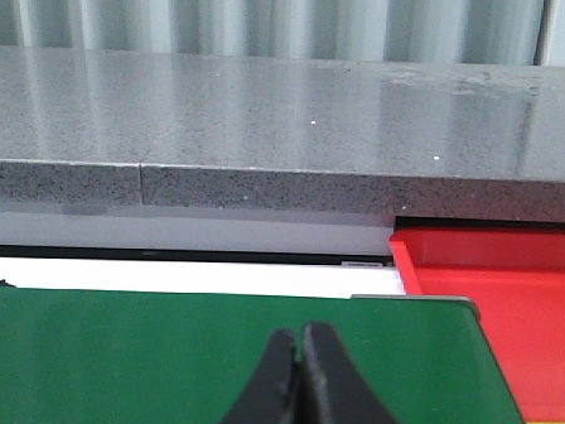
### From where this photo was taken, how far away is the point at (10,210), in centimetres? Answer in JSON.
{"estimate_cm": 57.2}

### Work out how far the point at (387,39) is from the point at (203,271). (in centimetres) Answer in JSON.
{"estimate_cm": 59.7}

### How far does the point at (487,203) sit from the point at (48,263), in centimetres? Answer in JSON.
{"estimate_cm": 38.9}

